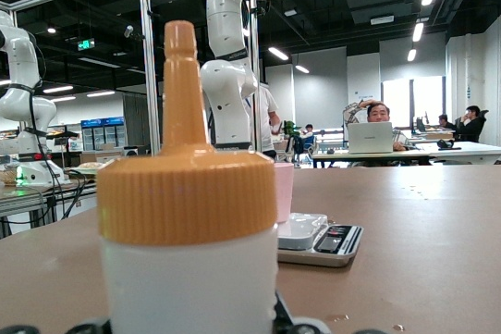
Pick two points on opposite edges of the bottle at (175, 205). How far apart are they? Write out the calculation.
Actual size ≈ 5.0 cm
Endpoints: (98, 205), (274, 205)
Size in pixels = 274 - 98 = 176 px
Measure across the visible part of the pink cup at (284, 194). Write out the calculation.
Actual size ≈ 8.6 cm
Endpoints: (284, 163), (284, 221)
Size in pixels = 221 - 163 = 58 px
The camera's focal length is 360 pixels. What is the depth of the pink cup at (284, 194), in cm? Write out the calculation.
Depth = focal length * actual size / size in pixels = 360 * 8.6 / 58 = 53.4 cm
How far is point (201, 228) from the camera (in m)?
0.09
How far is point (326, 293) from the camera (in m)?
0.37
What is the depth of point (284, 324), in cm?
12.1
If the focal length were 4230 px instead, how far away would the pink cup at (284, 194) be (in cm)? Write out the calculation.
Depth = focal length * actual size / size in pixels = 4230 * 8.6 / 58 = 627.2 cm
